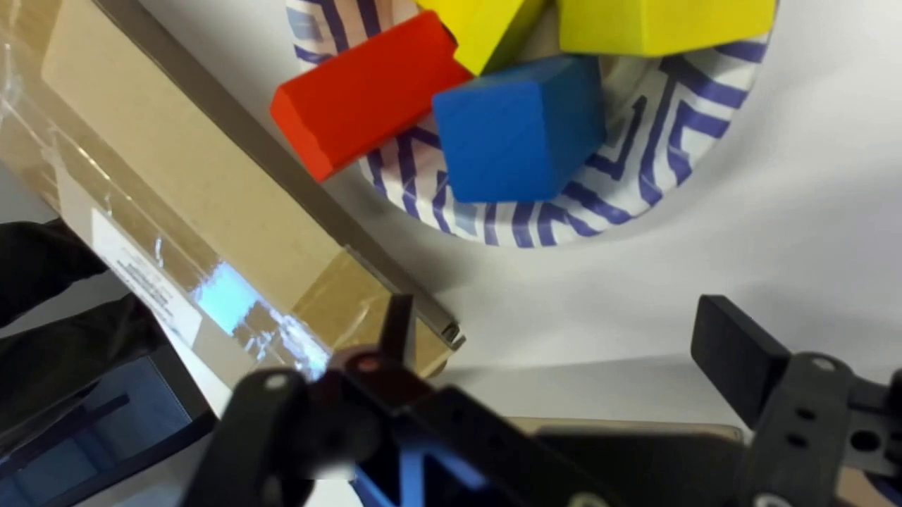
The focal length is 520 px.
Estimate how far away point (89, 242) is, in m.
0.28
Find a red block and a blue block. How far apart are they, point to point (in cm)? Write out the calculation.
Red block: at (346, 106), depth ~ 15.4 cm
Blue block: at (521, 118), depth ~ 12.1 cm
Offset across the image ~ 4.9 cm
Depth offset = 15.4 - 12.1 = 3.3 cm
Total distance = sqrt(offset across the image**2 + depth offset**2) = sqrt(4.9**2 + 3.3**2) = 5.9 cm
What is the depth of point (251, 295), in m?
0.21
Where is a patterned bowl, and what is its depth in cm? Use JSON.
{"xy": [674, 96], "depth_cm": 14.5}
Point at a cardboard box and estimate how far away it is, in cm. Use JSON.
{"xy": [186, 196], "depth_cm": 20.2}
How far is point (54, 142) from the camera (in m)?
0.24
